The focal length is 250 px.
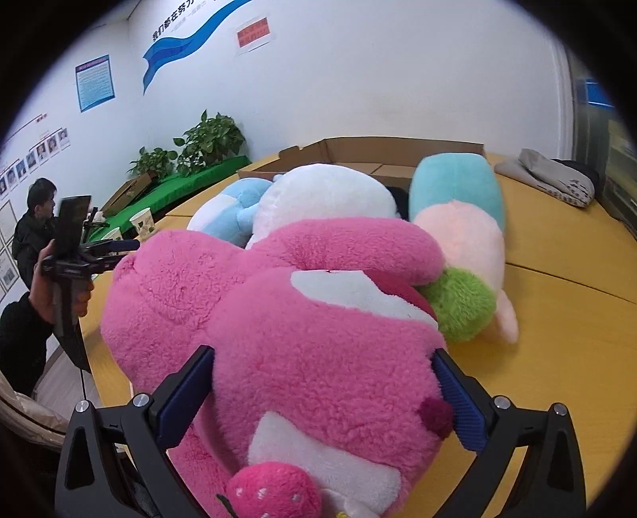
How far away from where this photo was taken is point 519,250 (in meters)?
0.259

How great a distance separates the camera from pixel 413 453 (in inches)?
2.63

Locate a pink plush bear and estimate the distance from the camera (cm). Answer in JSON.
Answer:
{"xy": [303, 351], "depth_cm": 8.9}

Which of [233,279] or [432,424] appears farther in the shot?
[233,279]

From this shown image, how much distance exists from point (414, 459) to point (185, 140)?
181.6cm

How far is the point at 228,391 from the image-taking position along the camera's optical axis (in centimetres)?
8.9

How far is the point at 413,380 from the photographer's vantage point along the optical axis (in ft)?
0.271

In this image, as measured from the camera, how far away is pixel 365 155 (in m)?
0.606

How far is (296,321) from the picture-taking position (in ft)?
0.318

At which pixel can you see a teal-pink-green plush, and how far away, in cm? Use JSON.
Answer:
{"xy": [458, 239], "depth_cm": 15.2}

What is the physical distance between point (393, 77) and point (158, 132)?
79.45 inches

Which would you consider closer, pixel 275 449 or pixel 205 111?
pixel 275 449

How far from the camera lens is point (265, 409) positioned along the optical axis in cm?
8.1

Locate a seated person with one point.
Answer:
[36,235]

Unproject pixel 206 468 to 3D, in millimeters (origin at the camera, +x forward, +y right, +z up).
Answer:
(91, -62, -104)

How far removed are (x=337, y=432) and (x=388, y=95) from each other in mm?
1120

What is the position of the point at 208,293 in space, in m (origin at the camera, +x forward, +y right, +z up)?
(0.130, -0.064, -0.010)

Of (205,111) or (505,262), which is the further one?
(205,111)

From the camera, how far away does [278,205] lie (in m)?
0.222

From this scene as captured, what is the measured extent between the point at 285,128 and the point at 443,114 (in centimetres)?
78.8
